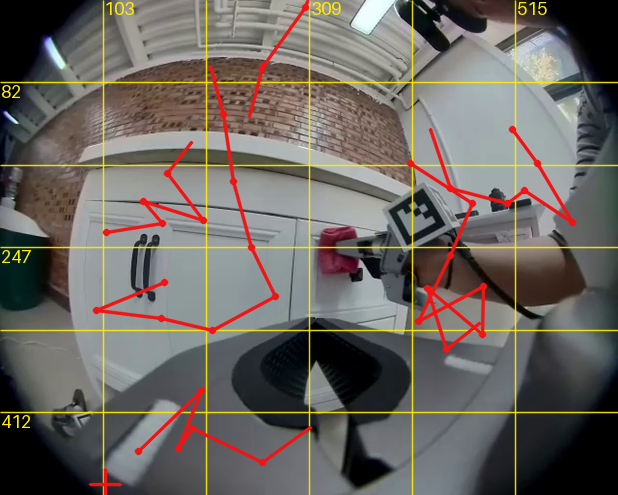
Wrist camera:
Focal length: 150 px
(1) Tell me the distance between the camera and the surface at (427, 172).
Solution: 1.017 m.
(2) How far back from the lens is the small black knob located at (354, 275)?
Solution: 0.305 m.
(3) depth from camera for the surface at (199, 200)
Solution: 0.232 m.
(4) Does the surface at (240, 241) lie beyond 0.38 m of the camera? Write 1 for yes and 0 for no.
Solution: 0
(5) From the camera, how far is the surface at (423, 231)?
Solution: 0.147 m.
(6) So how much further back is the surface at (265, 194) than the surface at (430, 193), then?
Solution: 0.132 m.
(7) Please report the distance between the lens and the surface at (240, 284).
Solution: 0.246 m.
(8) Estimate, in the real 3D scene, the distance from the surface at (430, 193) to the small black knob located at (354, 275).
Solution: 0.212 m.
